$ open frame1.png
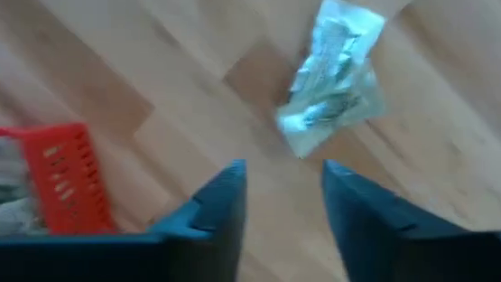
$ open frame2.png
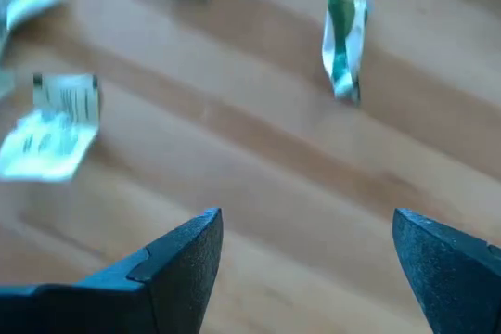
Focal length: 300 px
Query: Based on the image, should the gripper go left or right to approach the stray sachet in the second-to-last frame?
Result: right
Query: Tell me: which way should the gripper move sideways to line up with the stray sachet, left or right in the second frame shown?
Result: left
